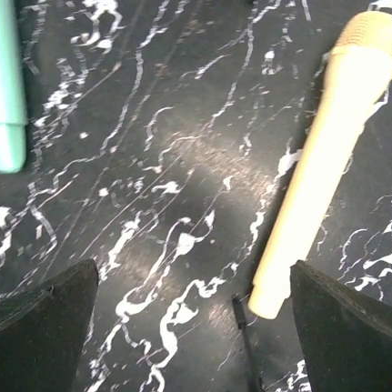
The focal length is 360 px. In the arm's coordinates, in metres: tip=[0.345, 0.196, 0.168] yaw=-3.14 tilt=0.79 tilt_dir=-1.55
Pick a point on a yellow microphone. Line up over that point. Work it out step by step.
Yellow microphone: at (313, 173)
Going straight down, the gripper lands at: (197, 231)
Gap right in the picture ≈ 0.085 m
Gap up in the picture ≈ 0.047 m
Picture right, in the arm's axes = (cos(yaw), sin(yaw)) = (cos(-3.14), sin(-3.14)) = (-1.000, -0.002)
Picture up, in the arm's axes = (-sin(yaw), cos(yaw)) = (0.002, -1.000)
Move = gap right × picture right + gap up × picture up = 0.085 × (-1.000, -0.002) + 0.047 × (0.002, -1.000) = (-0.085, -0.047) m
Goal = tip + move = (0.345, 0.196) + (-0.085, -0.047) = (0.260, 0.149) m
Distance to move = √((-0.085)² + (-0.047)²) = 0.097 m
Already lined up (within 0.02 m)? 0.097 ≥ 0.02, so no
